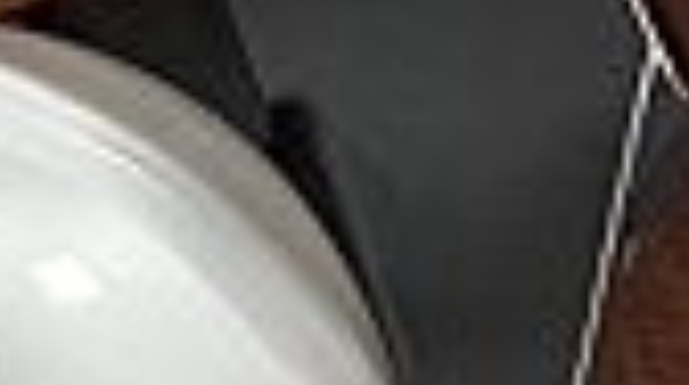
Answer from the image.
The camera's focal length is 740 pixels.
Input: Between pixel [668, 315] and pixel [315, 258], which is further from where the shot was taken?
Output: pixel [668, 315]
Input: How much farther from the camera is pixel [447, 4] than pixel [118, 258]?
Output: roughly 30.2 centimeters
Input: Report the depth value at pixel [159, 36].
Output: roughly 56.0 centimeters
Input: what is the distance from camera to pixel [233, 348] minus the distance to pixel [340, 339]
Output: roughly 2.6 centimeters
